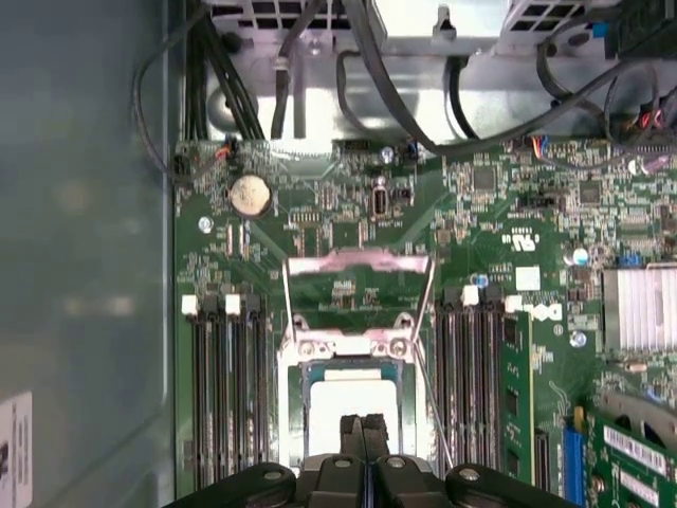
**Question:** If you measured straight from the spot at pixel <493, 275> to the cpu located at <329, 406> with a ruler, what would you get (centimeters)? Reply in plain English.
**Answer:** The distance separating the spot at pixel <493, 275> and the cpu located at <329, 406> is roughly 10.9 centimeters.

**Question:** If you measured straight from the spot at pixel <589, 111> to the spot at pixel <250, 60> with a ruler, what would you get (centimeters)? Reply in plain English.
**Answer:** The distance separating the spot at pixel <589, 111> and the spot at pixel <250, 60> is roughly 19.0 centimeters.

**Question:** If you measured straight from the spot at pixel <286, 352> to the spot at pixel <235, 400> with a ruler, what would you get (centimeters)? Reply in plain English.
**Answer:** The distance separating the spot at pixel <286, 352> and the spot at pixel <235, 400> is roughly 3.5 centimeters.

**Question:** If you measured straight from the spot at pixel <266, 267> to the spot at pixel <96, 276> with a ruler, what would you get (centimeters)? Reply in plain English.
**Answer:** The distance separating the spot at pixel <266, 267> and the spot at pixel <96, 276> is roughly 8.6 centimeters.

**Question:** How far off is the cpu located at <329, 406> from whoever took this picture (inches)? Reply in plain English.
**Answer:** The depth of the cpu located at <329, 406> is 8.2 inches.

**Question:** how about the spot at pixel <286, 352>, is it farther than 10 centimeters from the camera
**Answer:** yes

